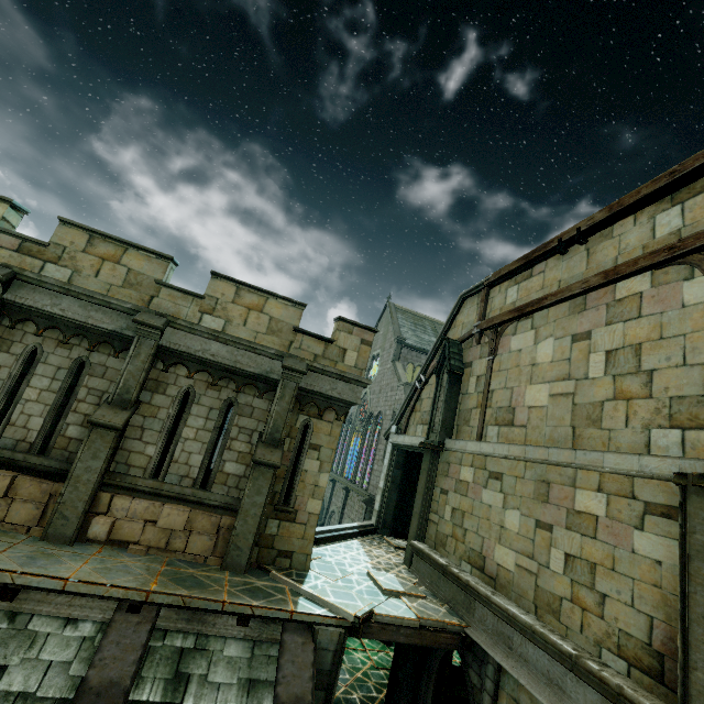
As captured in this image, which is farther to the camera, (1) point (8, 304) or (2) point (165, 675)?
(1) point (8, 304)

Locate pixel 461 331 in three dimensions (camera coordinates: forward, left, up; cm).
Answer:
(1377, -428, 80)

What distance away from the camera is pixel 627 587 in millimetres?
5688

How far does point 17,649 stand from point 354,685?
1105 cm

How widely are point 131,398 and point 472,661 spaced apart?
953 cm

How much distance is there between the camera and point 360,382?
9.67 meters

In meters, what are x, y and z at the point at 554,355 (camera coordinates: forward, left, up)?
(8.99, -5.18, -0.10)

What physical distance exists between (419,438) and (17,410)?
464 inches

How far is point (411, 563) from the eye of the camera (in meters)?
11.1

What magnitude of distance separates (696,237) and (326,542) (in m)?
12.1

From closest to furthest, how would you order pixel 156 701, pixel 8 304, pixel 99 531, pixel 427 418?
1. pixel 156 701
2. pixel 99 531
3. pixel 8 304
4. pixel 427 418

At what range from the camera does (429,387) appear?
48.5 feet

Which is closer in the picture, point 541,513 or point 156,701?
point 156,701

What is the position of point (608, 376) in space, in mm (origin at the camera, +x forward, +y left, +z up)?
(7449, -5436, -524)

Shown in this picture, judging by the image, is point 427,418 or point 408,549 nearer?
point 408,549

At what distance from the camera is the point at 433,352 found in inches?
594

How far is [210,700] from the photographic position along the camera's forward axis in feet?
18.7

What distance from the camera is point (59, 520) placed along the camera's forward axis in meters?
7.04

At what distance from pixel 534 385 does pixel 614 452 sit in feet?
9.59

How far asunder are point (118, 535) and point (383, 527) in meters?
10.5

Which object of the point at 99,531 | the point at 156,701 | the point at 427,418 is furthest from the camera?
the point at 427,418

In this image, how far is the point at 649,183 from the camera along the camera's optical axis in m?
7.74

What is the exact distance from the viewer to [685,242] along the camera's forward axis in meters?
6.62
